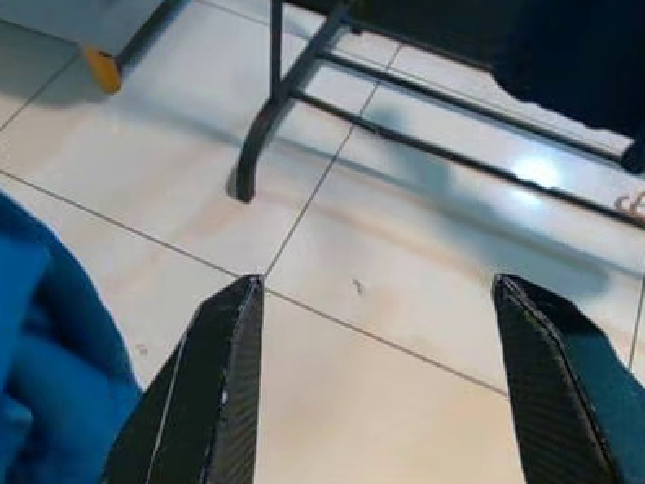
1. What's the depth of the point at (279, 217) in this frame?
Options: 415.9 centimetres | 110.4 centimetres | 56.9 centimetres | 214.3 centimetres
110.4 centimetres
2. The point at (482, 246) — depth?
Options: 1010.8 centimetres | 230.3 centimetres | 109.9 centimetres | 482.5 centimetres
109.9 centimetres
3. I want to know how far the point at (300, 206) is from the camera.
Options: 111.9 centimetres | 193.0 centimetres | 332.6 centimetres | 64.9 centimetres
111.9 centimetres
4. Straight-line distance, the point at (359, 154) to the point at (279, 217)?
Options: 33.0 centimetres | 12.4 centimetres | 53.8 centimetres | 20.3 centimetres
20.3 centimetres
